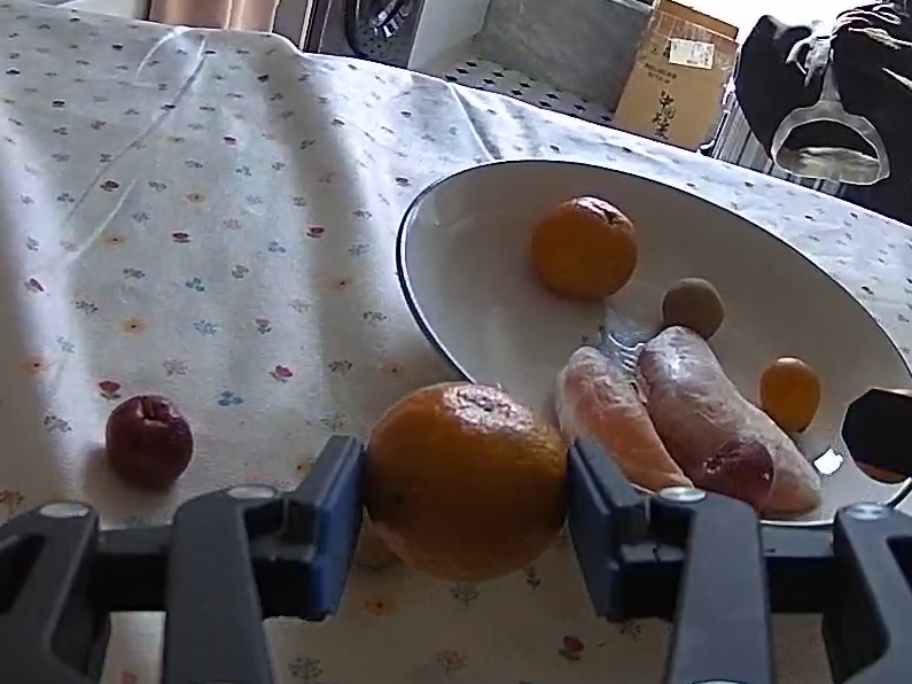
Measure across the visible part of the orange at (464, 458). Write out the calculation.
Physical span ≈ 3.2 cm
Edge pixels: (464, 383), (464, 580)
Apparent span = 580 - 383 = 197 px
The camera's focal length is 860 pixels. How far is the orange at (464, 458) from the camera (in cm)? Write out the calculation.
Distance = focal length × physical span / apparent span = 860 × 3.2 / 197 = 14.0 cm
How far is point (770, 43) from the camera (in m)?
1.177
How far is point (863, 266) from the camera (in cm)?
47.0
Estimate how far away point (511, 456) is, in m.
0.129
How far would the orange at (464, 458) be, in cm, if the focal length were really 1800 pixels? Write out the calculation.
Distance = focal length × physical span / apparent span = 1800 × 3.2 / 197 = 29.2 cm
